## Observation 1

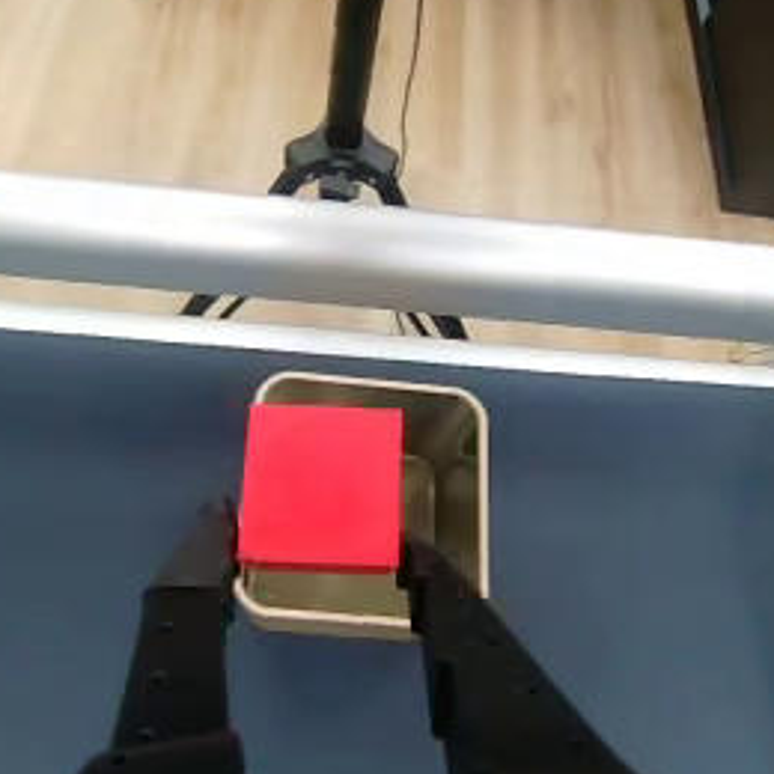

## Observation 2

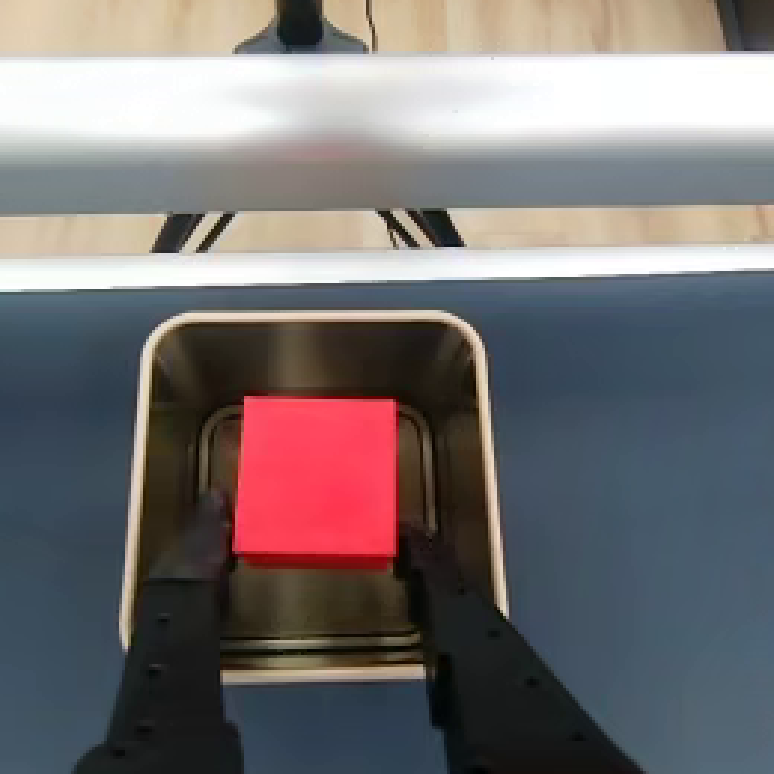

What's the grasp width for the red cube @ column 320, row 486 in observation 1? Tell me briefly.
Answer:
Measured across, the red cube @ column 320, row 486 in observation 1 comes to 3.3cm.
